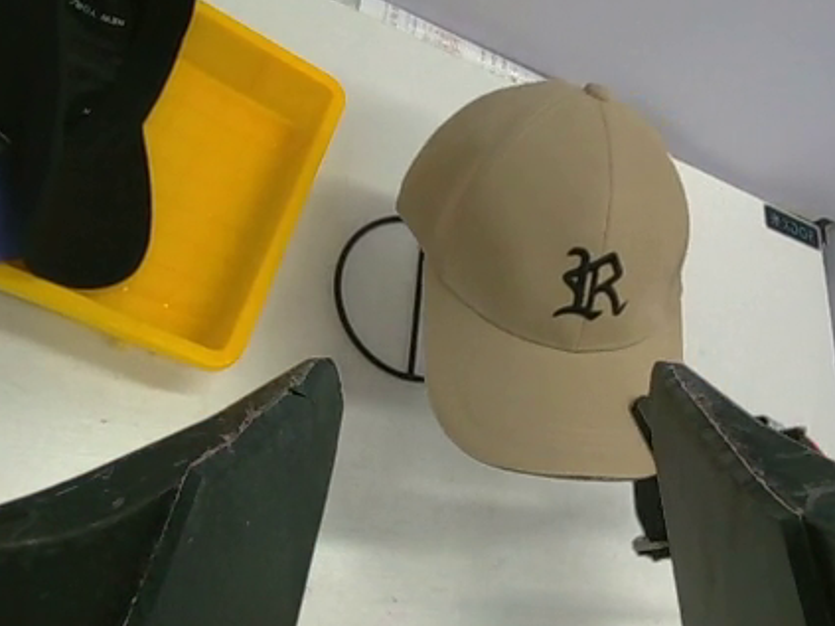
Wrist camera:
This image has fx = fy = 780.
**Question:** Should the operator aim the camera further left or right to push the black cap at (54, 8) out of the frame sooner?
**Answer:** right

**Question:** To make the beige cap at (541, 204)'s bounding box enclose the black cap at (54, 8) as well, do you extend it on the right or left side?
**Answer:** left

